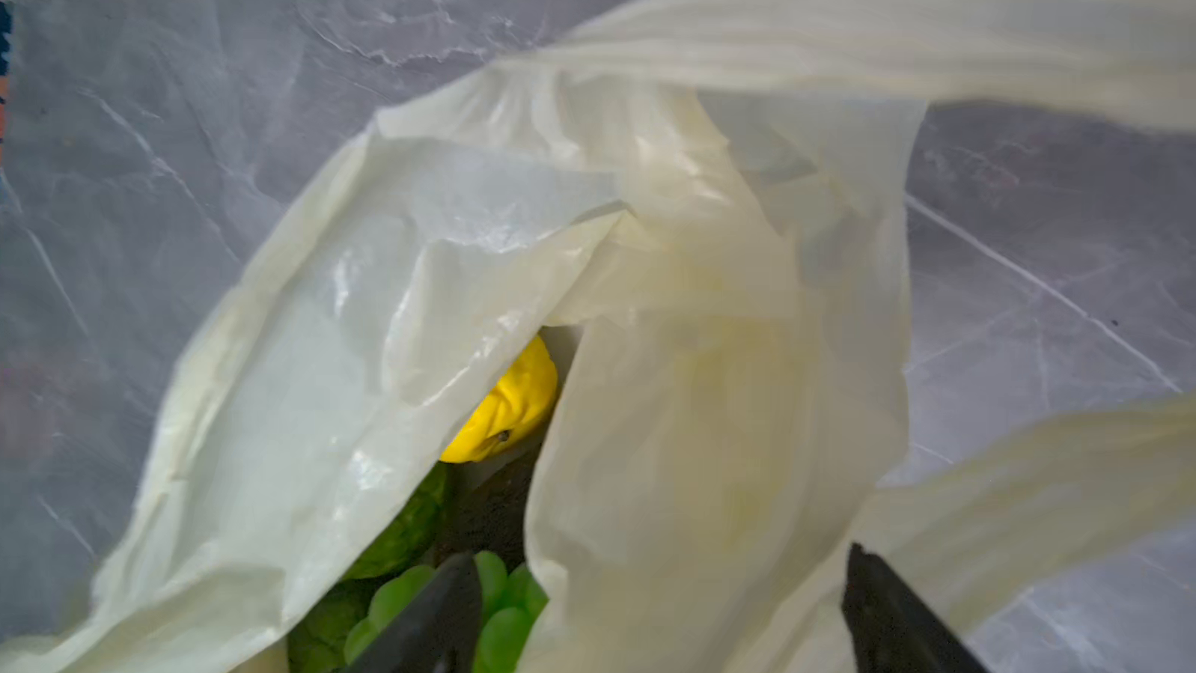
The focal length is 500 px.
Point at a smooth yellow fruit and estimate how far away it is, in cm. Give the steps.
Pixel: (514, 409)
Edge pixels: (472, 461), (552, 362)
Apparent span = √((552 − 472)² + (461 − 362)²) = 127 px
Actual span ≈ 5.5 cm
Depth = focal length × actual span / apparent span = 500 × 5.5 / 127 = 21.7 cm
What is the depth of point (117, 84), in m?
0.394
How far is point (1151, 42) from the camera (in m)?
0.200
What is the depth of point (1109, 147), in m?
0.201
